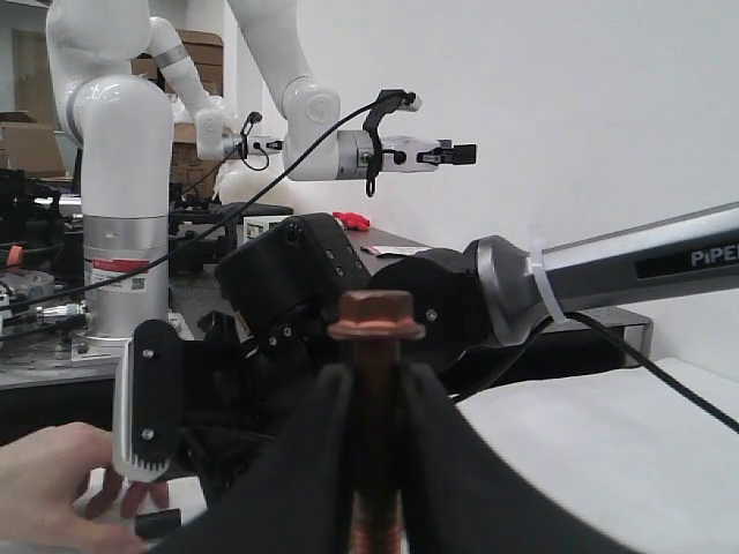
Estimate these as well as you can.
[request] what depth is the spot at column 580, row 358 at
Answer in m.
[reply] roughly 0.88 m
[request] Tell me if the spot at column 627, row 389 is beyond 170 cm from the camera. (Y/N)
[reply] N
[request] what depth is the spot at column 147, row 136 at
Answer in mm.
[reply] roughly 643 mm
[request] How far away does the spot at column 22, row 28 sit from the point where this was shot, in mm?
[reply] roughly 3519 mm
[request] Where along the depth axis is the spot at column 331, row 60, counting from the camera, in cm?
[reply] roughly 202 cm
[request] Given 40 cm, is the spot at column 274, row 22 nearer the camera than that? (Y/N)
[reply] N
